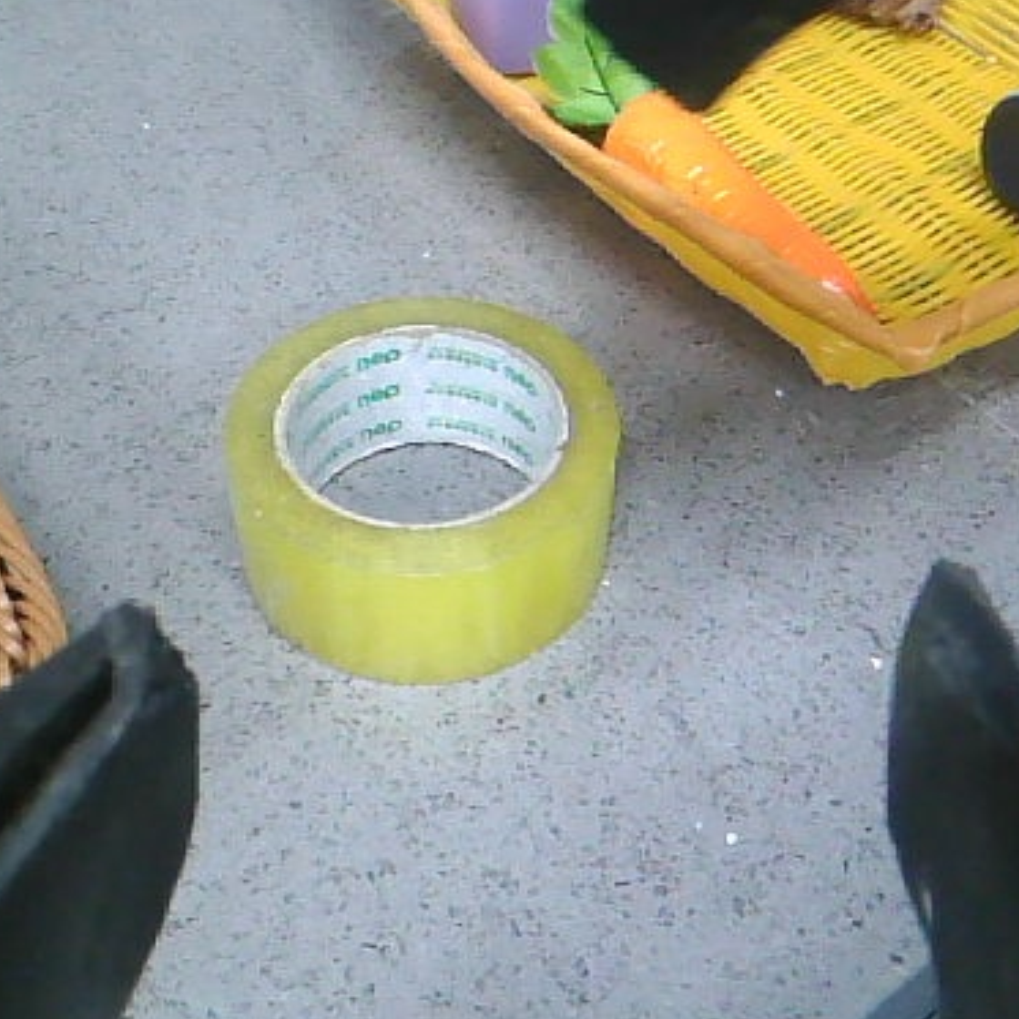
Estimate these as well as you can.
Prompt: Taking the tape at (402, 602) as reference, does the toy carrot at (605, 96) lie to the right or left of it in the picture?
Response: Right.

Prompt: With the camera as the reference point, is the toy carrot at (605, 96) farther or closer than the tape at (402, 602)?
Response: Farther.

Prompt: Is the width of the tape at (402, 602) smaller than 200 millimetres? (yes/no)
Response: Yes.

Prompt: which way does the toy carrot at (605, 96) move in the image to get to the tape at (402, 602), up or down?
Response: Down.

